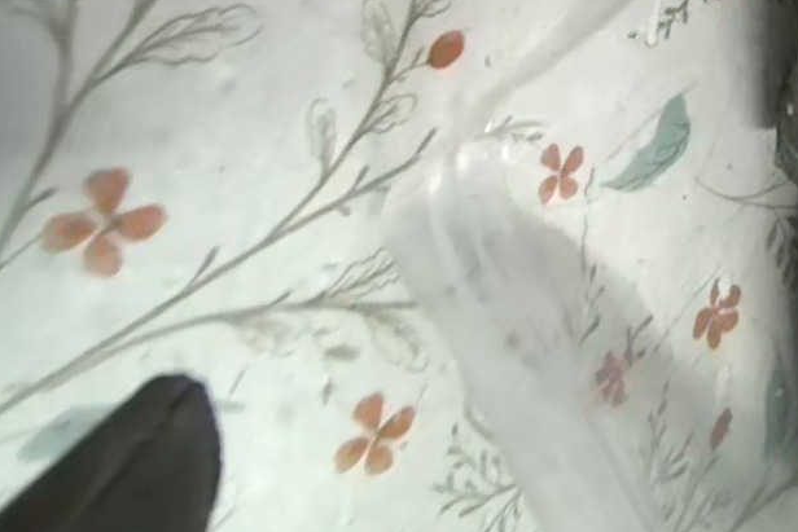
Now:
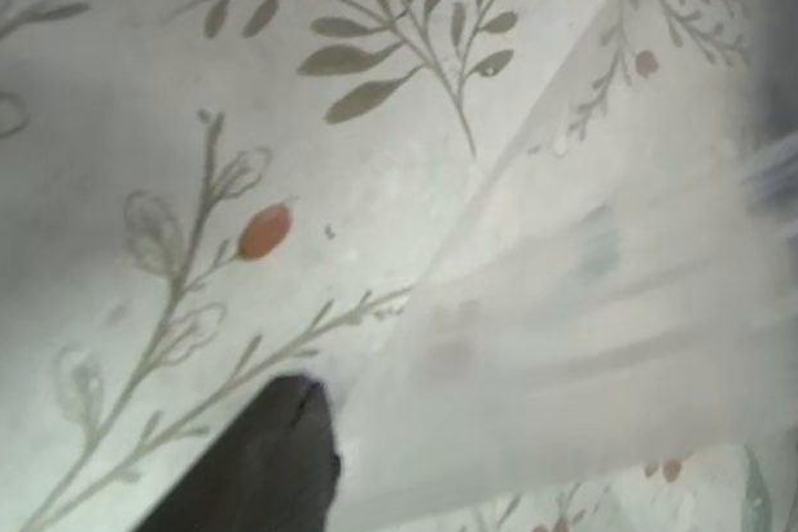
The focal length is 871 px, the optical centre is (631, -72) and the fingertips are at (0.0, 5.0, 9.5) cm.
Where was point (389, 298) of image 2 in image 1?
[523, 126]
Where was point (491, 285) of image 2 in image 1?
[593, 139]
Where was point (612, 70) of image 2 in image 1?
out of view
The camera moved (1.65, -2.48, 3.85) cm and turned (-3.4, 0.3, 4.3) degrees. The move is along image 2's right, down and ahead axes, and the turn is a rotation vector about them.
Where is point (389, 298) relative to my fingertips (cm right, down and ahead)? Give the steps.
In image 1: (523, 126)
Lens distortion: small
With the camera's turn undone = (523, 126) rotated by (3.4, -0.3, -4.3) degrees = (533, 80)
Parallax in y = 80 - 298 = -218 px
Pixels from centre = 80 - (-72) = 152 px
Depth = (focal length × move down - pixels from centre × move ahead) / parallax = (871 × (-2.48) - 152 × 3.85) / (-218) = (-2160.08 - 585.2) / (-218) = -2745.28 / (-218) = 12.6 cm
Right of the camera ≈ -3.5 cm
Down from the camera ≈ 5.0 cm
Offset = (right, down, depth) - fingertips = (-3.5, 5.0, 12.6) - (0.0, 5.0, 9.5) = (-3.5, 0.0, 3.1) cm
Between the fingers? no
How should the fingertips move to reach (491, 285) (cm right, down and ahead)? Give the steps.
In image 1: (593, 139)
Lens distortion: small
With the camera's turn undone = (593, 139) rotated by (3.4, -0.3, -4.3) degrees = (603, 87)
Parallax in y = 87 - 285 = -198 px
Pixels from centre = 87 - (-72) = 159 px
Depth = (focal length × move down - pixels from centre × move ahead) / parallax = (871 × (-2.48) - 159 × 3.85) / (-198) = (-2160.08 - 612.15) / (-198) = -2772.23 / (-198) = 14.0 cm
Right of the camera ≈ -2.2 cm
Down from the camera ≈ 5.4 cm
Offset = (right, down, depth) - fingertips = (-2.2, 5.4, 14.0) - (0.0, 5.0, 9.5) = (-2.2, 0.4, 4.5) cm
Between the fingers? no
